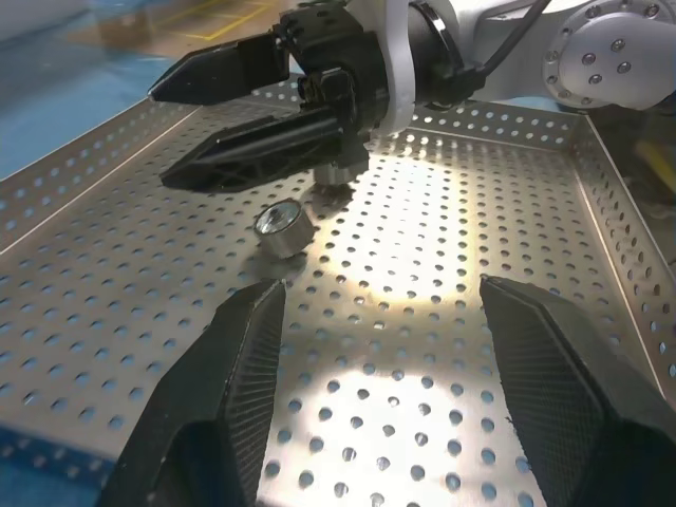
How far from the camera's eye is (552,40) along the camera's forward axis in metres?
0.198

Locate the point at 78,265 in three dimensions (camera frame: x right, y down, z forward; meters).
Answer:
(-0.166, 0.005, 0.261)

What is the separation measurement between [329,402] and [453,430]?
0.192 feet

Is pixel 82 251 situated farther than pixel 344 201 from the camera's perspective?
No

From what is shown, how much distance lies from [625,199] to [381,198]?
17.5 cm

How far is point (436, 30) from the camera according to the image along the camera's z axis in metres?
0.187

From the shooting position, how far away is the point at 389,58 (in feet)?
0.592

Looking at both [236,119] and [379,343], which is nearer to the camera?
[379,343]

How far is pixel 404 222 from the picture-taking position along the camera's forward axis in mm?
314

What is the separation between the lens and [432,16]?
0.190 m

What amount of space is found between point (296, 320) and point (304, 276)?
3.6 cm

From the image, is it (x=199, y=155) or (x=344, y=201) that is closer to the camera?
(x=199, y=155)

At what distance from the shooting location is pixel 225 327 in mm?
78

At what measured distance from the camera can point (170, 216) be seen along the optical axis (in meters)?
0.305

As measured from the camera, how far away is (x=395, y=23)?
17.5 cm

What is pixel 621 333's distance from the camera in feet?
0.789

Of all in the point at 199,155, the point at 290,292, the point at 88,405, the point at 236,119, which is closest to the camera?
the point at 199,155

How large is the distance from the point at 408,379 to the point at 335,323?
0.051 meters

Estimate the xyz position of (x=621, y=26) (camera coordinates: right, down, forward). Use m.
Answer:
(0.130, -0.107, 0.188)

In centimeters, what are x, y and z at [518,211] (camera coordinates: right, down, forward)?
(14.4, -3.7, 33.3)

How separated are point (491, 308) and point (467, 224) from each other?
22.4 cm

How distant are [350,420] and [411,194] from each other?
0.669 ft

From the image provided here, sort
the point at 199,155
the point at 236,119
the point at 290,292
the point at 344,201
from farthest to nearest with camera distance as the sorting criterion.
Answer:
the point at 236,119
the point at 344,201
the point at 290,292
the point at 199,155
